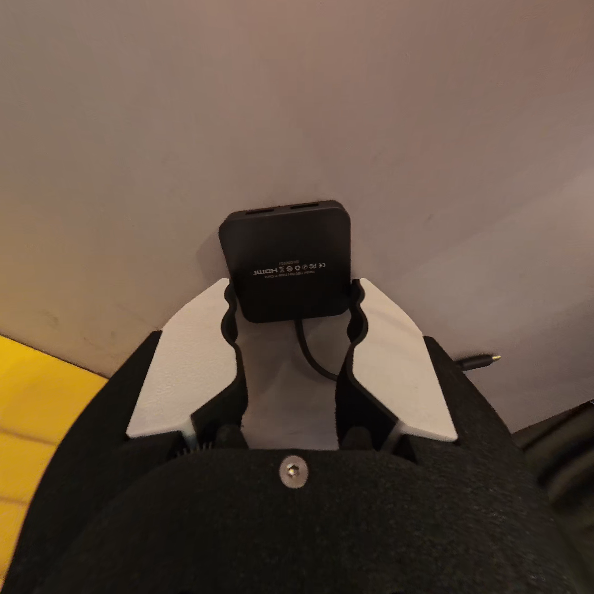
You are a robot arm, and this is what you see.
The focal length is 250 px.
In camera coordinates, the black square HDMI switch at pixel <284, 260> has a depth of 121 mm.
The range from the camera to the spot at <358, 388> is 70 mm.
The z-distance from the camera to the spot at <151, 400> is 66 mm.
